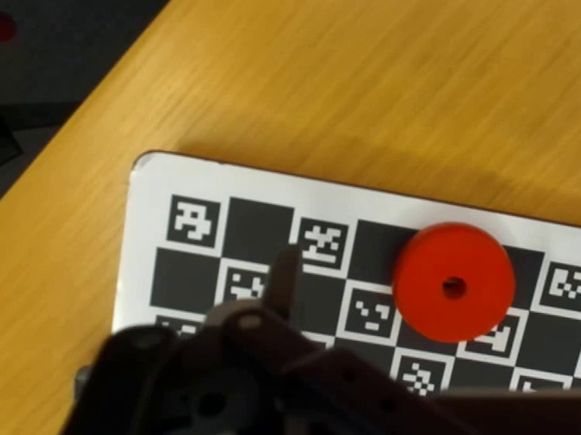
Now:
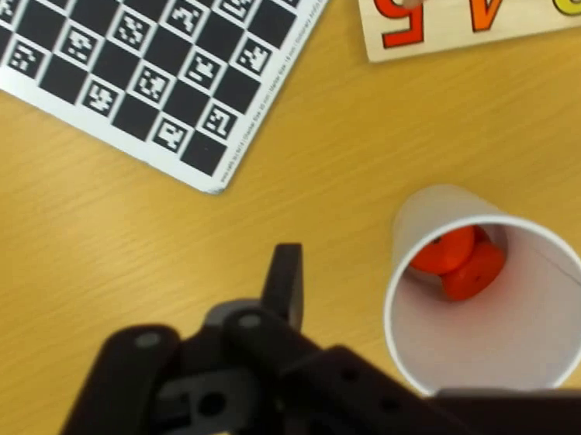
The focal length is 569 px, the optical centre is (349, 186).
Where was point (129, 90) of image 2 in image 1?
out of view
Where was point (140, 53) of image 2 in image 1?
out of view
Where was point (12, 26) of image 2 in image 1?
out of view
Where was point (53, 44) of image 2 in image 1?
out of view
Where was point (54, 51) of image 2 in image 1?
out of view
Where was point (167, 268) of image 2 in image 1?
out of view
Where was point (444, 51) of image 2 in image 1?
out of view
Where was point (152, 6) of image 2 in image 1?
out of view
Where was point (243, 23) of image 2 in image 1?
out of view
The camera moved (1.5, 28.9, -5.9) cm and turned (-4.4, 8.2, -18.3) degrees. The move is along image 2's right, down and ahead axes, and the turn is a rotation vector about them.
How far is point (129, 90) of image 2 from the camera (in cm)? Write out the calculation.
Match in image 1: out of view, so can't triangulate
Depth ≈ 30.2 cm
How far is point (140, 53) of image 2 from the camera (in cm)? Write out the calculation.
Match in image 1: out of view, so can't triangulate
Depth ≈ 29.7 cm
